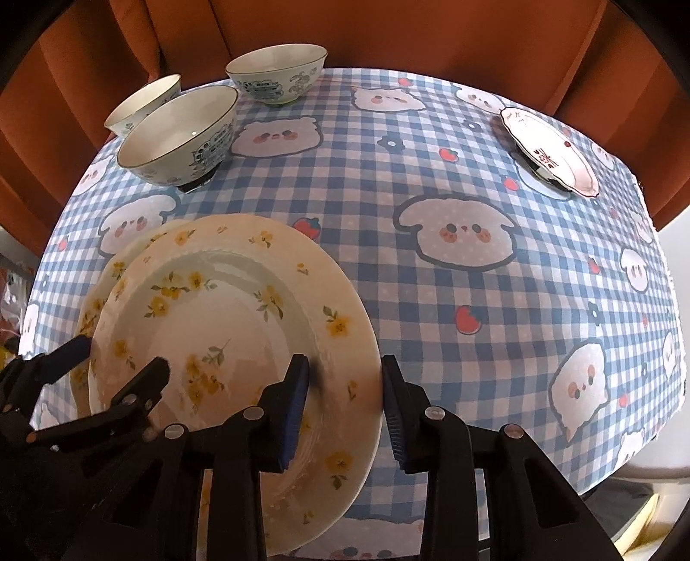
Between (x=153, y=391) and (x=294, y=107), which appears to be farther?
(x=294, y=107)

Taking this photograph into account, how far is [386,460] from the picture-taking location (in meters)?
0.15

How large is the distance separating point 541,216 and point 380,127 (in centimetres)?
20.8

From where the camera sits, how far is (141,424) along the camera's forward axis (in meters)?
0.08

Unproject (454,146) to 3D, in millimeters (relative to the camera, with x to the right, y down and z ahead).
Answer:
(129, -173, 252)

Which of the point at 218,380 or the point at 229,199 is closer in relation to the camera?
the point at 218,380

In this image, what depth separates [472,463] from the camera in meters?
0.05

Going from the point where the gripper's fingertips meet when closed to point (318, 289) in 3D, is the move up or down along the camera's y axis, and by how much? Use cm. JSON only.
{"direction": "up", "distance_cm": 4.0}

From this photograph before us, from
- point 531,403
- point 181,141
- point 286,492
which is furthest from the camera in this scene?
point 181,141

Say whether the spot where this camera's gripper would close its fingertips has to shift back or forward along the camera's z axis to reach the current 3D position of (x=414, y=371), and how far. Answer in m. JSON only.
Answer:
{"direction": "forward", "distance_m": 0.039}

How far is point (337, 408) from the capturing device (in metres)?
0.10

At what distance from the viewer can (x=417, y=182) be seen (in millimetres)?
227

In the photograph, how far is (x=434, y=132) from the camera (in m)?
0.26

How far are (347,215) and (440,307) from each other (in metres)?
0.10

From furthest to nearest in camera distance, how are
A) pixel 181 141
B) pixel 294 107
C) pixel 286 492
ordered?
pixel 294 107
pixel 181 141
pixel 286 492

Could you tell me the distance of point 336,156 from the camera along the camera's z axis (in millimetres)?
236

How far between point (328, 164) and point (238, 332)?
177 millimetres

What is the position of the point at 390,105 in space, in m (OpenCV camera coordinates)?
(0.062, -0.248, 0.278)

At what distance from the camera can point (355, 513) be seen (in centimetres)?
13.4

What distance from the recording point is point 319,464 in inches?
3.59

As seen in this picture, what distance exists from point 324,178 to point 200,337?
0.17 meters

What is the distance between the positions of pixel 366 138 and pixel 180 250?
0.22 m

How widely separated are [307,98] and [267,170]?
154mm

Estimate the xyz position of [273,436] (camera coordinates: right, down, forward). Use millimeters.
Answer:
(-20, 41, 69)

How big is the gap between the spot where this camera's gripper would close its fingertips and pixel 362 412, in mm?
34

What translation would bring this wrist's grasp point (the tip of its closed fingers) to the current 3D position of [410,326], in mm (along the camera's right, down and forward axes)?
(46, -16, 50)
